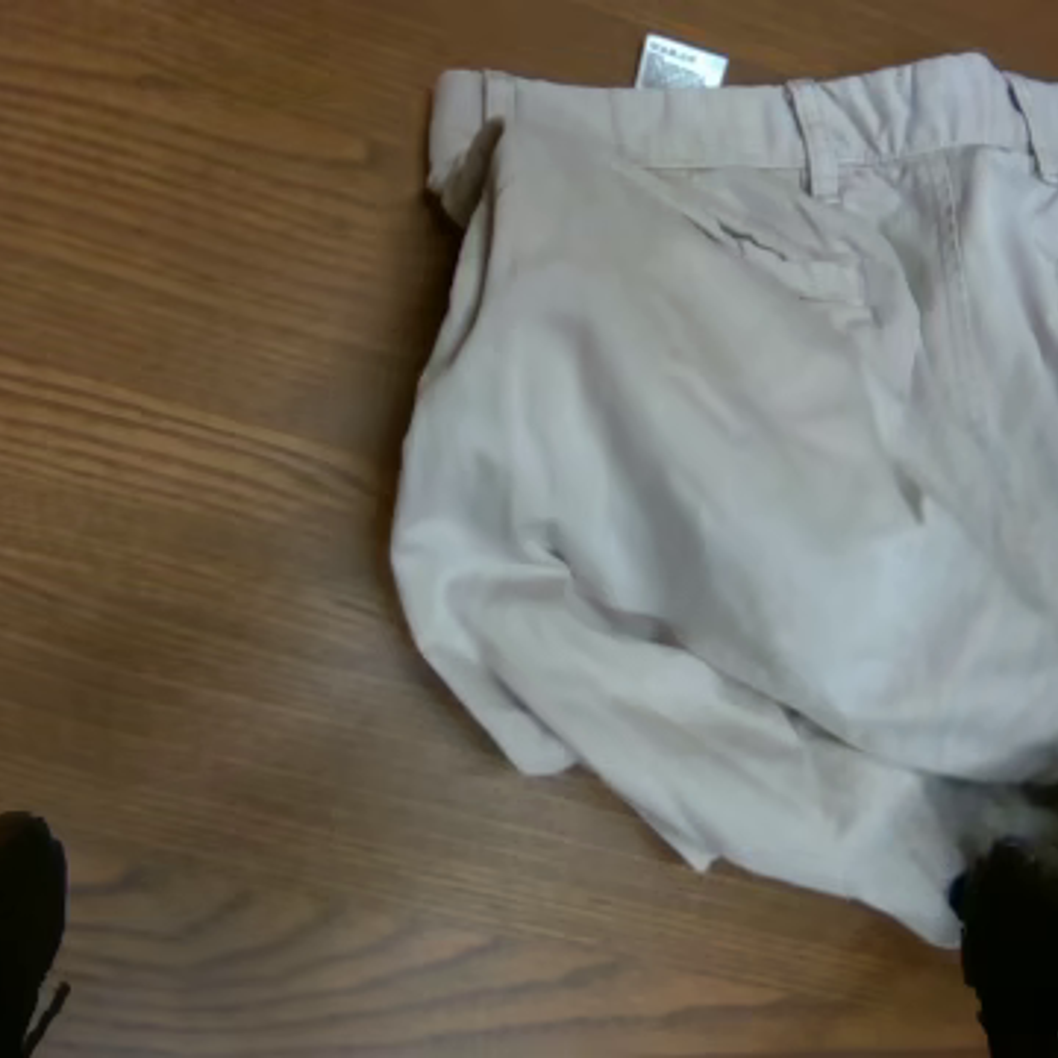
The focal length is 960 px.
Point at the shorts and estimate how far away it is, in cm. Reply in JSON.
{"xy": [736, 553], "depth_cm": 31.4}
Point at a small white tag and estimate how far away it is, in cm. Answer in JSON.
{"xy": [677, 69], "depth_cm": 40.9}
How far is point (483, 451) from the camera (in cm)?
30.8
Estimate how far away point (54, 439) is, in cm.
34.6
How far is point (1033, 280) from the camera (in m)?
0.432
